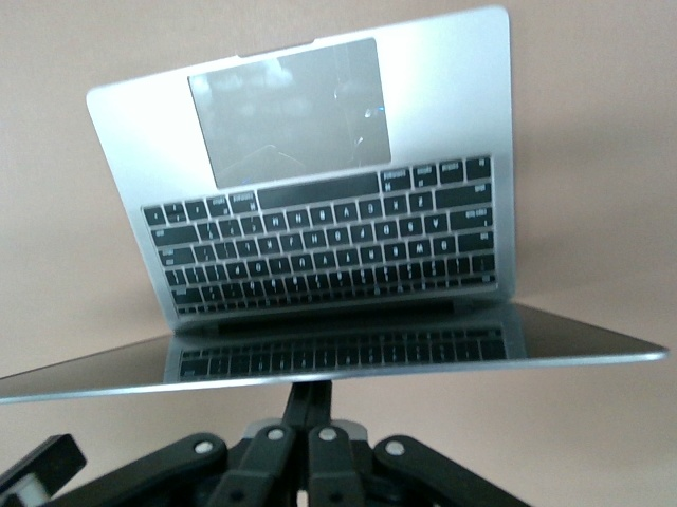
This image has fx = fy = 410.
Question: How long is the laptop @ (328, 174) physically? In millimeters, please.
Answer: 303

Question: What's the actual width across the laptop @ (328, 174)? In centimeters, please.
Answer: 20.4

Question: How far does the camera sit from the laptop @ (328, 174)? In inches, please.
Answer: 12.0

